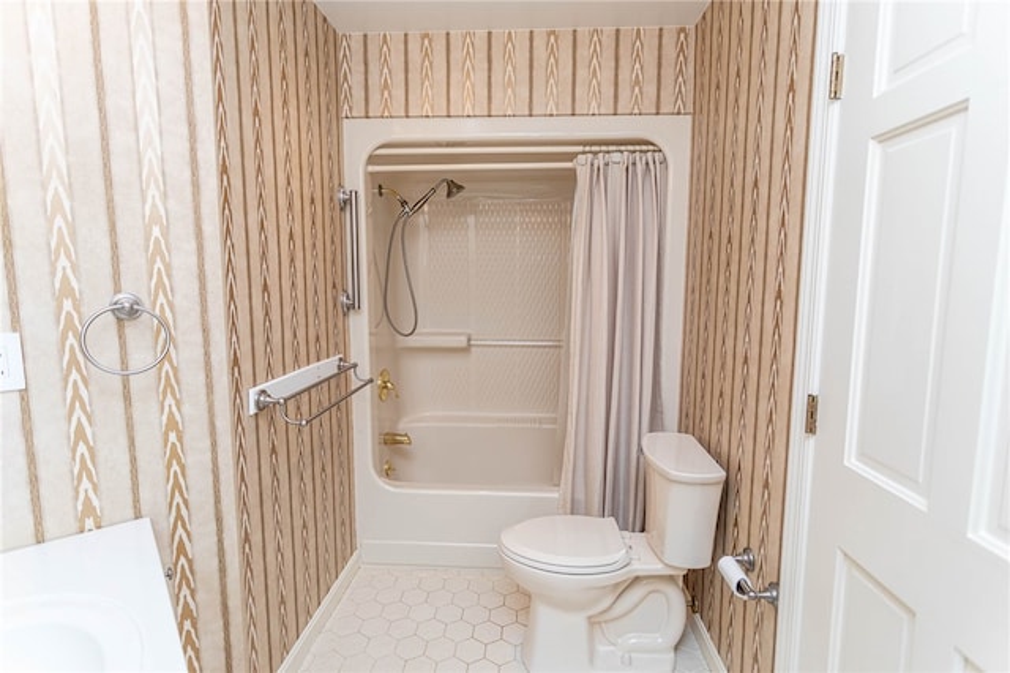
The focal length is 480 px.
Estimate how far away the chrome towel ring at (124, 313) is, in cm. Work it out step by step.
Endpoints: (79, 334), (173, 334)
Real span ≈ 21.3 cm
Span in the image = 173 - 79 = 94 px
Distance from the camera = focal length × real span / span in the image = 480 × 21.3 / 94 = 108.8 cm
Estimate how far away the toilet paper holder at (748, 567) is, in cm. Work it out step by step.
Endpoints: (734, 555), (775, 606)
Real span ≈ 16.8 cm
Span in the image = √((775 - 734)² + (606 - 555)²) = 65 px
Distance from the camera = focal length × real span / span in the image = 480 × 16.8 / 65 = 124.1 cm
